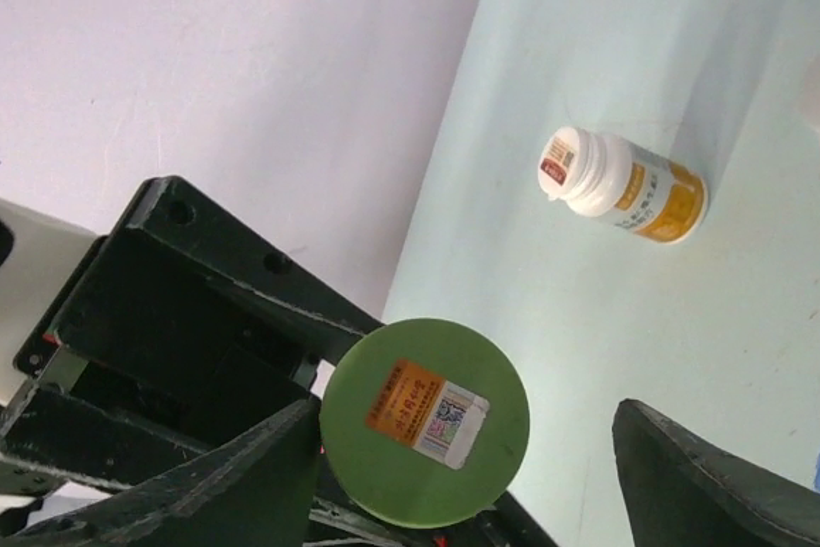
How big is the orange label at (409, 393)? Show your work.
True size ≈ 1.7 cm
Opposite edges: (387, 435), (422, 369)
Size in pixels = √((422 − 387)² + (435 − 369)²) = 75 px
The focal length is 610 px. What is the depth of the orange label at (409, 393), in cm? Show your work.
Depth = focal length × true size ÷ size in pixels = 610 × 1.7 ÷ 75 = 13.8 cm
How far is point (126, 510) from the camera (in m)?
0.081
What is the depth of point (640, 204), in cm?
35.7
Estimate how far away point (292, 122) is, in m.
0.697
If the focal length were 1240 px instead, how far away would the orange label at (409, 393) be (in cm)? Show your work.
Depth = focal length × true size ÷ size in pixels = 1240 × 1.7 ÷ 75 = 28.1 cm
